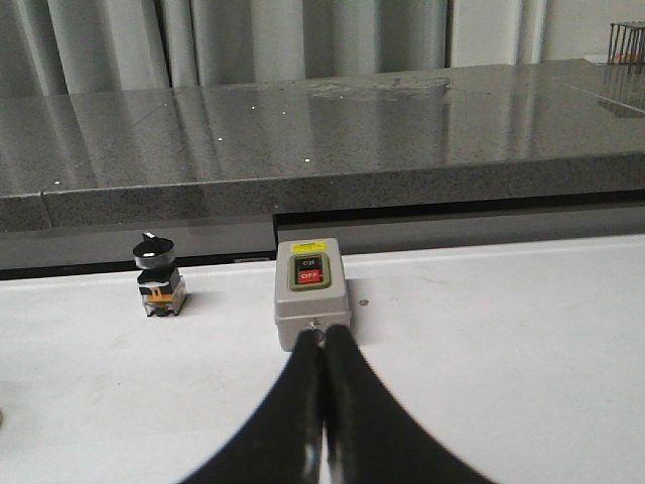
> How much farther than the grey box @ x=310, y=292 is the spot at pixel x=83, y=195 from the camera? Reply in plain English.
It's 4.3 inches deeper.
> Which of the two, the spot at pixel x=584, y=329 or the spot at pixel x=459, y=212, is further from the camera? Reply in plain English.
The farther one is the spot at pixel x=459, y=212.
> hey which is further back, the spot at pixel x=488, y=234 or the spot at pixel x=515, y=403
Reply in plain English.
The spot at pixel x=488, y=234 is further.
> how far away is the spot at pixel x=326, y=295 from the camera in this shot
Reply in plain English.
It's roughly 15.0 inches from the lens.
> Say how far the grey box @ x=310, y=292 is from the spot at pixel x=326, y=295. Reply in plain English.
0.5 inches or so.
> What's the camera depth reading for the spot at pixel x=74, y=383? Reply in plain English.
Roughly 15.2 inches.
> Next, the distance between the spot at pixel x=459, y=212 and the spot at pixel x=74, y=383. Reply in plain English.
It's about 15.5 inches.
